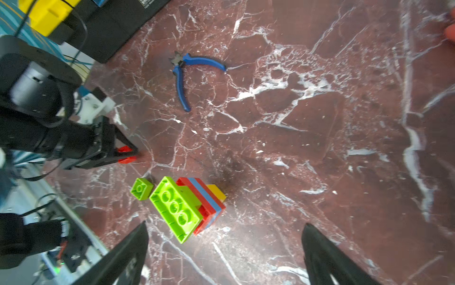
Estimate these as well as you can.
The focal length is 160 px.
- the lime-green lego brick near (174, 200) L-R distance from jaws: left: 5.8 cm
- jaw tips to the lime-green lego brick near (174, 200) forward along the gripper's pointing direction: 7.2 cm
